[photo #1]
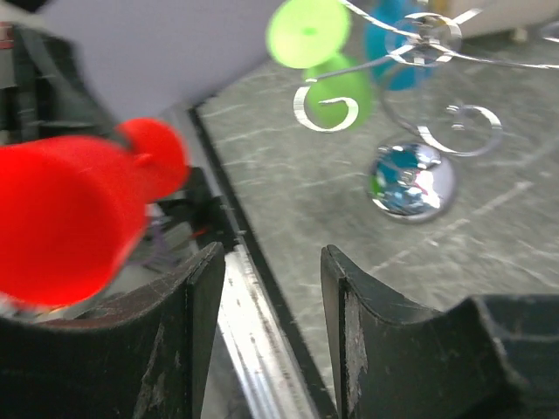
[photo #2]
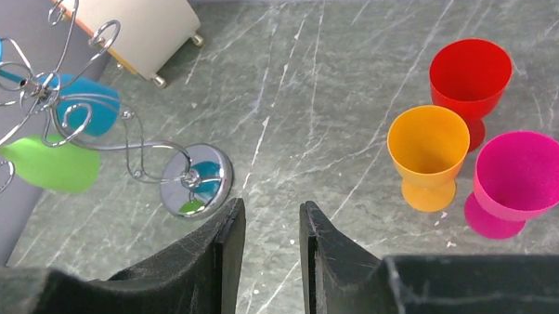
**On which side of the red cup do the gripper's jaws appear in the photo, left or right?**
left

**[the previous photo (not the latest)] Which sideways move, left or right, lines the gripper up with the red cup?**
left

